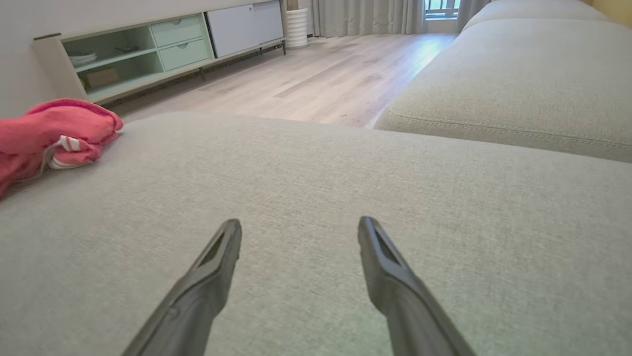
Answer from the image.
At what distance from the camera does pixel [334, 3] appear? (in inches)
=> 143 in from the camera.
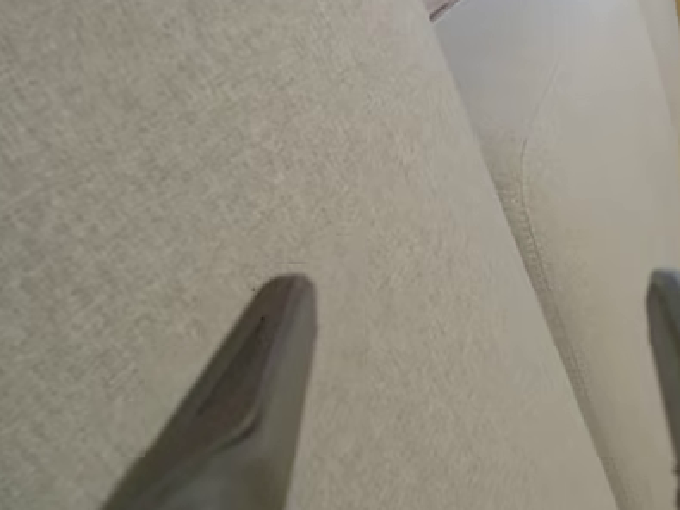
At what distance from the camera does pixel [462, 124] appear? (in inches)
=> 16 in from the camera.
